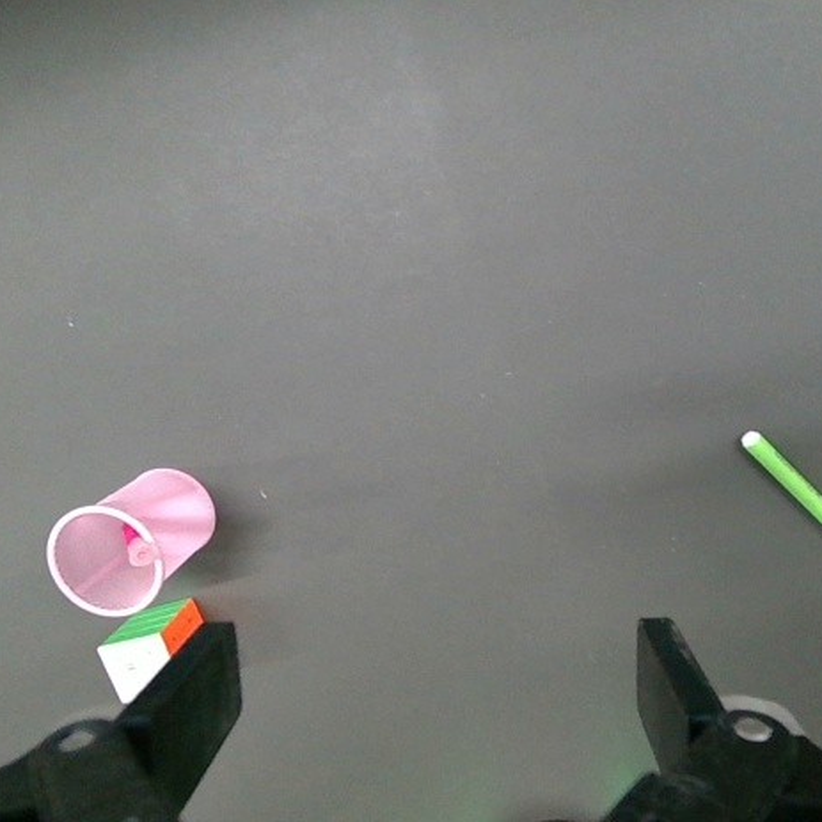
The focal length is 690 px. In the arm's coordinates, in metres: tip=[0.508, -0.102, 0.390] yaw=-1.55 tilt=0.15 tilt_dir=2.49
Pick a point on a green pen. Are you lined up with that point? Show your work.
Green pen: pixel (758, 448)
Going straight down, the gripper lands at: (517, 379)
Error right in the picture ≈ 0.188 m
Error up in the picture ≈ -0.054 m
Picture right, in the arm's axes = (cos(yaw), sin(yaw)) = (cos(-1.55), sin(-1.55)) = (0.021, -1.000)
Picture up, in the arm's axes = (-sin(yaw), cos(yaw)) = (1.000, 0.021)
Move = error right × picture right + error up × picture up = 0.188 × (0.021, -1.000) + (-0.054) × (1.000, 0.021) = (-0.050, -0.189) m
Goal = tip + move = (0.508, -0.102) + (-0.050, -0.189) = (0.458, -0.291) m
Distance to move = √((-0.050)² + (-0.189)²) = 0.196 m
Lined up (within 0.02 m)? 0.196 ≥ 0.02, so no
